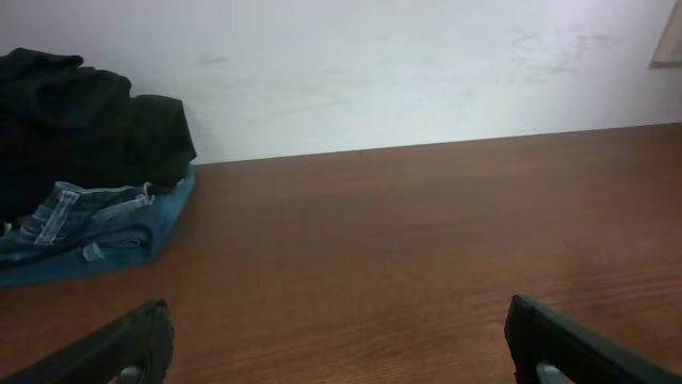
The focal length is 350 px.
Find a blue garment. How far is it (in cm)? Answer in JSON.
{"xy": [101, 229], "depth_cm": 36.2}
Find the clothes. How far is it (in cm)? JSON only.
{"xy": [96, 123], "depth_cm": 34.5}
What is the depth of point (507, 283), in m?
0.35
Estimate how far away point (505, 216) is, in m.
0.47
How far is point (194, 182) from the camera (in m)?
0.52
